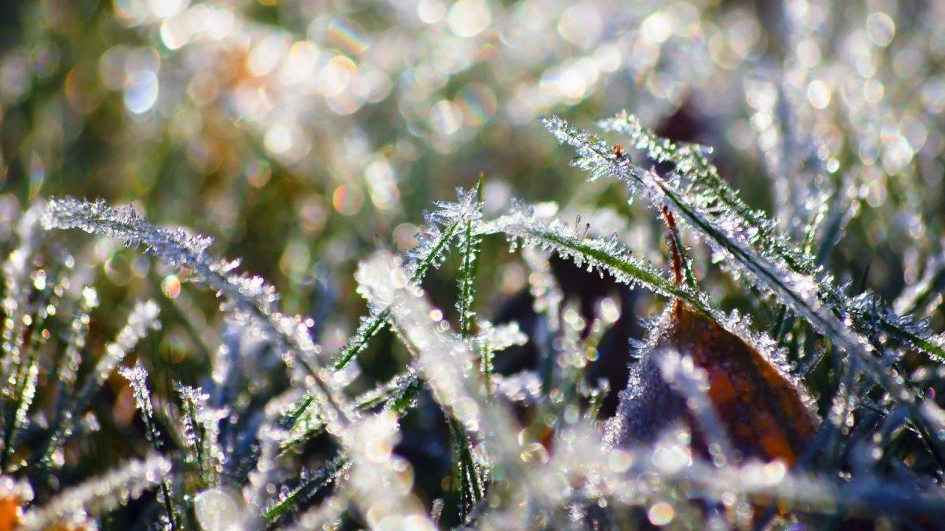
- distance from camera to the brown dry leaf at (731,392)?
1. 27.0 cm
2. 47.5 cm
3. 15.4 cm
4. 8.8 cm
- 3.
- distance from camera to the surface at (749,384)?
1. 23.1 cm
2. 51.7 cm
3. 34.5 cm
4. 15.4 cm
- 4.
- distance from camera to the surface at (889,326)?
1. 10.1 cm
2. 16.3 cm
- 2.
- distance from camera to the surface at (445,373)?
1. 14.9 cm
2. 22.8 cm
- 1.
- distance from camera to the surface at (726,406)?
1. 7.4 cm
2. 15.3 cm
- 2.
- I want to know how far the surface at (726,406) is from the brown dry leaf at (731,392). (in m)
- 0.002 m
